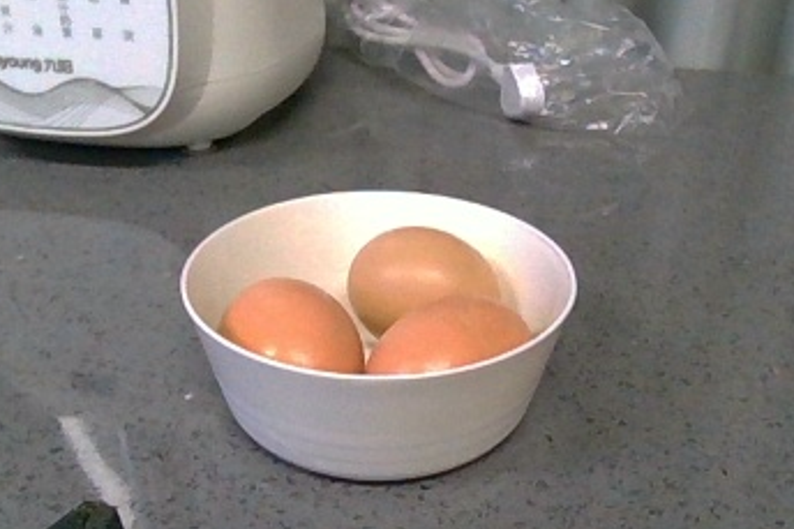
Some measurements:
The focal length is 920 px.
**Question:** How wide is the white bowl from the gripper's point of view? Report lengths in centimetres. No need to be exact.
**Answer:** Roughly 10 cm

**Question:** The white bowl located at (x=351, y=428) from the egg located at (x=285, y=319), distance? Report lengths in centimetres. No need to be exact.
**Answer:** Roughly 4 cm

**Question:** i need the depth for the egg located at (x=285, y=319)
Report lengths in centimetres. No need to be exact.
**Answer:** Roughly 27 cm

